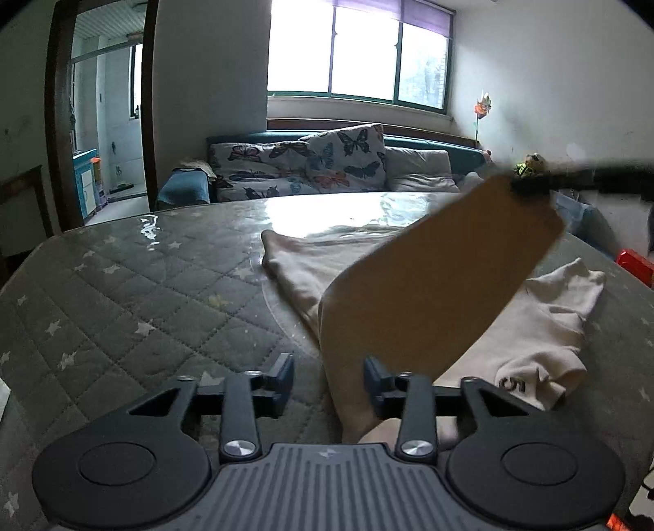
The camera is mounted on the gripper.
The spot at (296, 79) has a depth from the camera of 228 cm.
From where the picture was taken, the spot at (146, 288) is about 30 cm away.
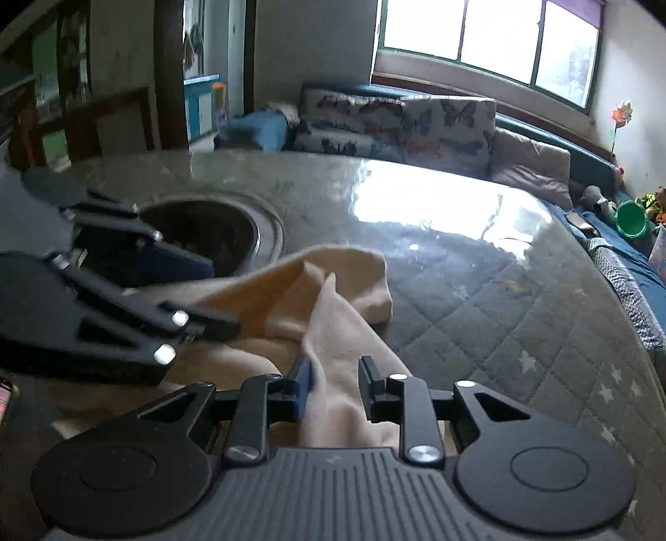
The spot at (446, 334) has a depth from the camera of 24 cm.
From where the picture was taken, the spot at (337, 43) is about 148 cm away.
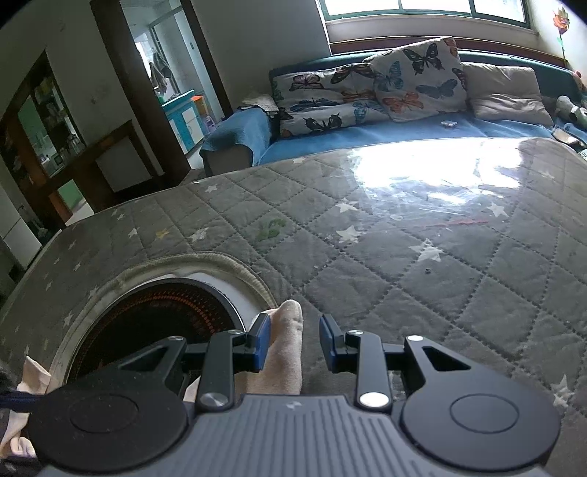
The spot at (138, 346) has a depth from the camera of 22 cm.
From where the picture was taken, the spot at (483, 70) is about 102 cm away.
